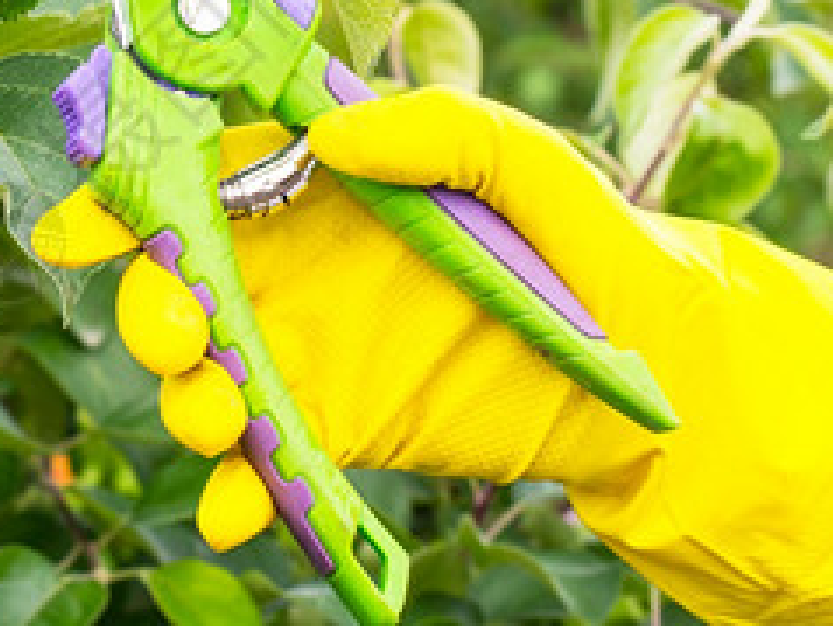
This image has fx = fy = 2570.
<question>From the metal spring of pruner @ (267, 183), how far is the point at (435, 187)?
a. 3.6 centimeters
b. 6.6 centimeters
c. 22.0 centimeters
d. 12.1 centimeters</question>
<answer>a</answer>
<question>From the purple shear handle @ (257, 428), how far is the point at (425, 50)?
a. 52.4 centimeters
b. 29.7 centimeters
c. 16.8 centimeters
d. 92.5 centimeters</question>
<answer>b</answer>
<question>From the point at (225, 22), how far is the point at (743, 389)?
a. 4.3 centimeters
b. 14.4 centimeters
c. 26.2 centimeters
d. 7.9 centimeters</question>
<answer>b</answer>
<question>Need depth of the metal spring of pruner from the camera.
a. 103.3 centimeters
b. 56.1 centimeters</question>
<answer>b</answer>
<question>The point at (425, 50) is how far from the camera?
a. 81.3 centimeters
b. 40.7 centimeters</question>
<answer>a</answer>
<question>From where this photo was taken, how far away is the point at (435, 187)?
a. 27.5 centimeters
b. 55.8 centimeters</question>
<answer>b</answer>
<question>Estimate the camera's range to the purple shear handle @ (257, 428).
a. 53.6 centimeters
b. 28.0 centimeters
c. 14.6 centimeters
d. 102.6 centimeters</question>
<answer>a</answer>
<question>Please tell me the depth of the point at (743, 389) as seen from the camera.
a. 57.4 centimeters
b. 120.6 centimeters</question>
<answer>a</answer>
